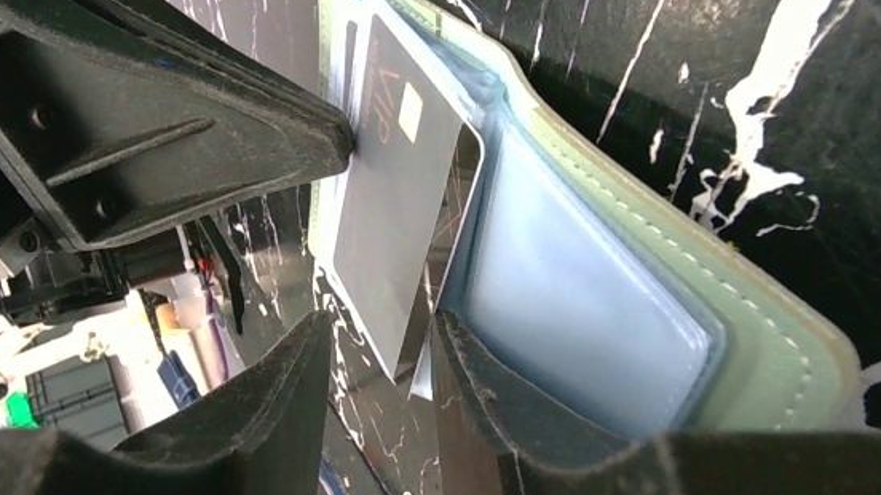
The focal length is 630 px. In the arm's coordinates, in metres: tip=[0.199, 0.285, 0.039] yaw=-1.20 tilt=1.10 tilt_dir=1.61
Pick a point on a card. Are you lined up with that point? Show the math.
Card: pixel (393, 195)
Spot straight below the gripper: (421, 311)
Error right in the picture ≈ -0.019 m
Error up in the picture ≈ 0.023 m
Picture right, in the arm's axes = (cos(yaw), sin(yaw)) = (cos(-1.20), sin(-1.20)) = (0.362, -0.932)
Picture up, in the arm's axes = (-sin(yaw), cos(yaw)) = (0.932, 0.362)
Move = error right · picture right + error up · picture up = -0.019 · (0.362, -0.932) + 0.023 · (0.932, 0.362) = (0.015, 0.026) m
Goal = tip + move = (0.199, 0.285) + (0.015, 0.026) = (0.214, 0.311) m
Distance to move = √(0.015² + 0.026²) = 0.030 m
Lined up (within 0.02 m)? 0.030 ≥ 0.02, so no
